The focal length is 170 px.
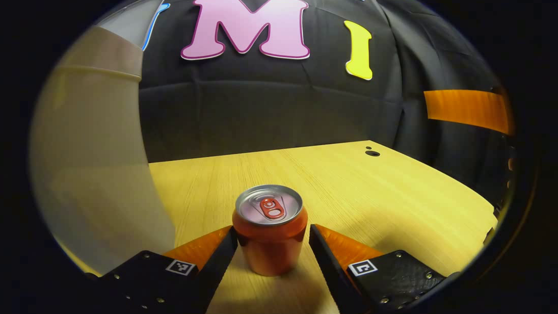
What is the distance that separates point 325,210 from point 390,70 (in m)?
0.713

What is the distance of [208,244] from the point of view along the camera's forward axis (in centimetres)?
9.9

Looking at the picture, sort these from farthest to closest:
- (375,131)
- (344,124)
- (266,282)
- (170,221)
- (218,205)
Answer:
(375,131) → (344,124) → (218,205) → (170,221) → (266,282)

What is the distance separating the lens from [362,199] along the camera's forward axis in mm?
286

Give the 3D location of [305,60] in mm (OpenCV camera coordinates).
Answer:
(81, -323, 401)

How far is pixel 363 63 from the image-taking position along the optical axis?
44.6 centimetres

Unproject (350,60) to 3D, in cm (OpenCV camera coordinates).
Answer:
(25.2, -37.9, 43.0)

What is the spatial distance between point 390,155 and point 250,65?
57.0 centimetres

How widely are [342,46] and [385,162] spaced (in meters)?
0.460

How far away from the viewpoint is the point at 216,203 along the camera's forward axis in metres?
0.278

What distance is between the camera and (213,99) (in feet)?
1.283

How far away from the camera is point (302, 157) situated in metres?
0.477

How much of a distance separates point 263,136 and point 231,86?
0.196m

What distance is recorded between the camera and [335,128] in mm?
555

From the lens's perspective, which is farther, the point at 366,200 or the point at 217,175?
the point at 217,175

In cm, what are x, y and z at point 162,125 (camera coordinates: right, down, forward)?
(-33.3, -10.5, 37.5)

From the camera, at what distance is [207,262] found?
75 millimetres

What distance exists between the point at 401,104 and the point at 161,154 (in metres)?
1.033

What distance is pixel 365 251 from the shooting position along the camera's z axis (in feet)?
0.281

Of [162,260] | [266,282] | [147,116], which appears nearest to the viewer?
[162,260]

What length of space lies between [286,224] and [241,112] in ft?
1.294

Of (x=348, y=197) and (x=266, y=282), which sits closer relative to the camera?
(x=266, y=282)

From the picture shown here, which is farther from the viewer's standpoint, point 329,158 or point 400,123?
point 400,123
